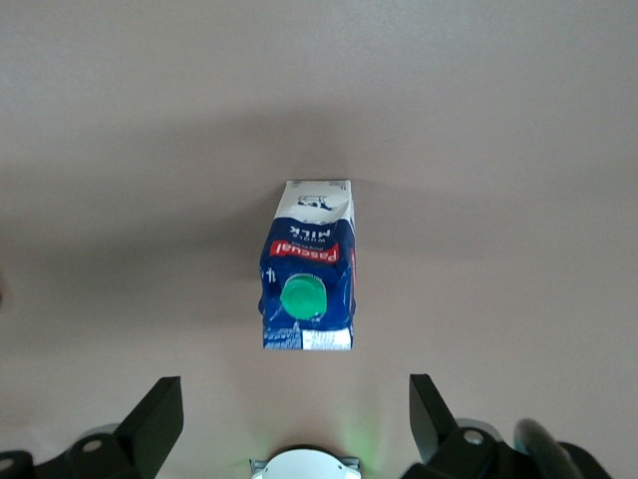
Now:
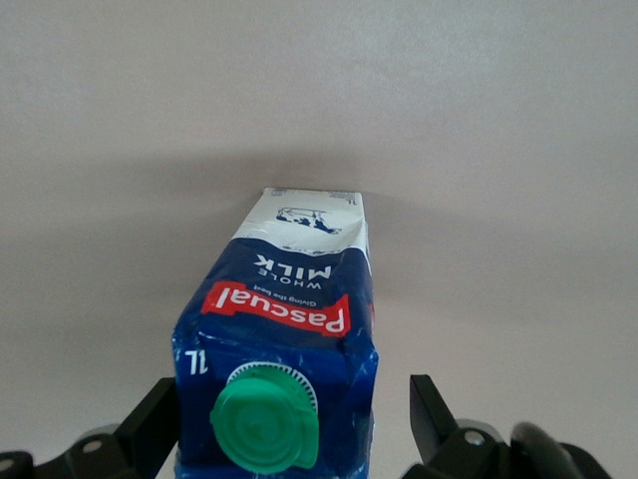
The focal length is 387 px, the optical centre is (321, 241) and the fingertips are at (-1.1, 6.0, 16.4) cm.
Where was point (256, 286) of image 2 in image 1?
[293, 242]
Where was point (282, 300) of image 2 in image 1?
[306, 248]
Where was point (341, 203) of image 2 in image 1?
[336, 189]
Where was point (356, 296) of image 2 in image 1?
[342, 244]
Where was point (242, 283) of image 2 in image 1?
[286, 241]
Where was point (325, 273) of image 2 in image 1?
[327, 234]
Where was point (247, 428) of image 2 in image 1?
[296, 300]
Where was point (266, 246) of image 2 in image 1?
[294, 221]
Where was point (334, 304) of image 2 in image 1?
[331, 248]
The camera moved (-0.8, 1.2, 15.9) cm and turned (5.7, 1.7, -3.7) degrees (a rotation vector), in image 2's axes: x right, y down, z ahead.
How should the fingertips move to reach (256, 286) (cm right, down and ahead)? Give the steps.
In image 1: (293, 242)
Lens distortion: small, but the point shifts too little to triangulate reliably
Depth ≈ 15.6 cm
Right of the camera = (x - centre x) * depth / focal length = (256 - 321) * 15.6 / 387 = -2.6 cm
Down from the camera = (y - centre y) * depth / focal length = (286 - 241) * 15.6 / 387 = 1.8 cm
Offset = (right, down, depth) - fingertips = (-2.6, 1.8, 15.6) - (-1.1, 6.0, 16.4) = (-1.5, -4.2, -0.8) cm
Between the fingers? no
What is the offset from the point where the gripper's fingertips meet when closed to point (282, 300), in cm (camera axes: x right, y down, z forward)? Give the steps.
In image 1: (306, 248)
Lens distortion: small
Corrected for the turn = (306, 248) rotated by (-5.7, -1.7, 3.7) degrees = (293, 285)
Parallax in y = 285 - 300 = -15 px
Pixels from centre = 285 - 241 = 44 px
Depth = (focal length * move down - pixels from centre * move ahead) / parallax = (387 * 1.2 - 44 * 15.9) / (-15) = (464.4 - 699.6) / (-15) = -235.2 / (-15) = 15.7 cm
Right of the camera = (x - centre x) * depth / focal length = (282 - 321) * 15.7 / 387 = -1.6 cm
Down from the camera = (y - centre y) * depth / focal length = (300 - 241) * 15.7 / 387 = 2.4 cm
Offset = (right, down, depth) - fingertips = (-1.6, 2.4, 15.7) - (-1.1, 6.0, 16.4) = (-0.5, -3.6, -0.7) cm
Between the fingers? no
